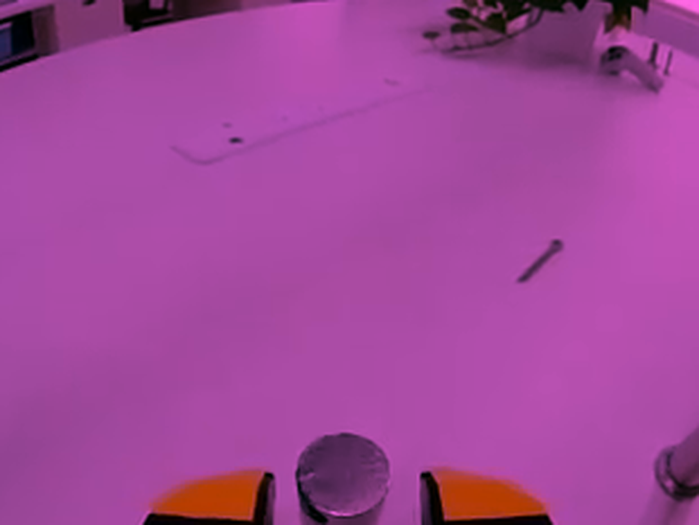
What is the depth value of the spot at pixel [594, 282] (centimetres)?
24.8

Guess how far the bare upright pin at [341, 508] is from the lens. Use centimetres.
8.5

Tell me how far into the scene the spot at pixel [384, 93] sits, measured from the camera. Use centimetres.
47.1

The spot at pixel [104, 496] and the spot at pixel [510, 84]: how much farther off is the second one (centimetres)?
41.7

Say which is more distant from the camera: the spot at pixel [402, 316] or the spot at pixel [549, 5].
spot at pixel [549, 5]

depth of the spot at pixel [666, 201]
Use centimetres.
33.8

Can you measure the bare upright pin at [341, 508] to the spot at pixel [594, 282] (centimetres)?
21.9

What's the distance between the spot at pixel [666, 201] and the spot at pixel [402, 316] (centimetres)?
28.2

